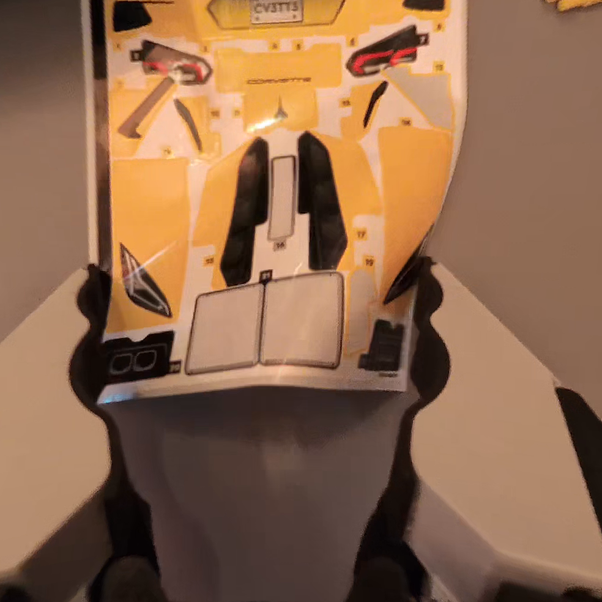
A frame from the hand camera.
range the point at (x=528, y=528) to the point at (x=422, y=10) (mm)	157
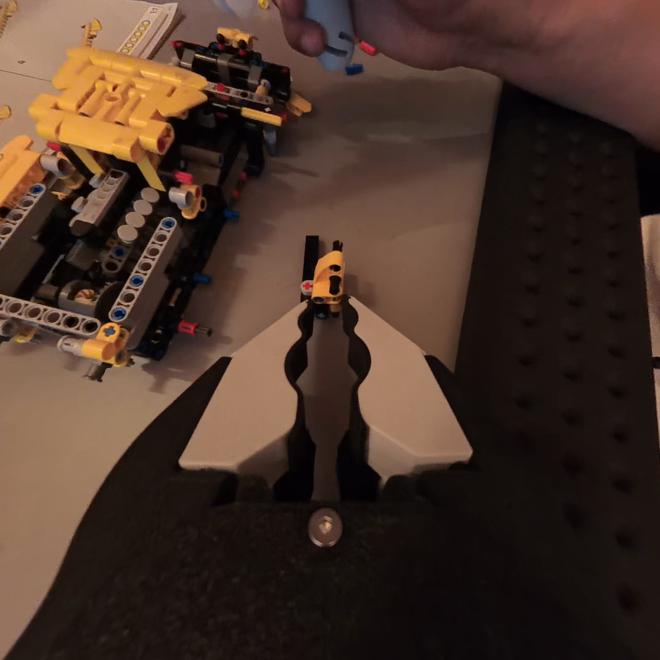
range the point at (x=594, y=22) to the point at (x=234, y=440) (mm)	278
